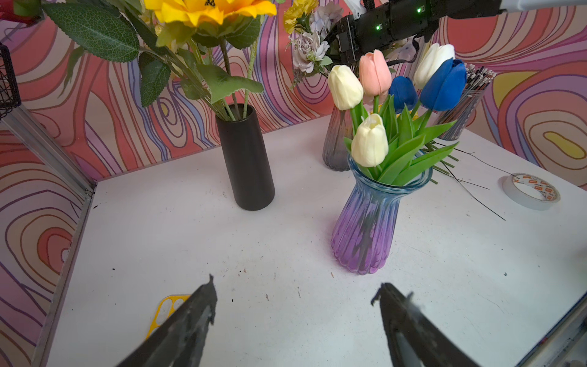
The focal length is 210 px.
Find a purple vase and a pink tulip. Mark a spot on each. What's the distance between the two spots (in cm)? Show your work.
Purple vase: pixel (365, 224), depth ≈ 29.9 cm
Pink tulip: pixel (374, 69), depth ≈ 22.3 cm
Difference in the image plane ≈ 17.5 cm
Depth difference = 29.9 - 22.3 = 7.6 cm
Straight-line distance = √(difference in the image plane² + depth difference²) = √(17.5² + 7.6²) = 19.1 cm
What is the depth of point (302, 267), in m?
0.39
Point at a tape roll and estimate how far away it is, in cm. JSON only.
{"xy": [526, 189], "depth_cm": 48.4}
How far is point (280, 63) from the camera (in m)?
0.64
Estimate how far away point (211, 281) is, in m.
0.37
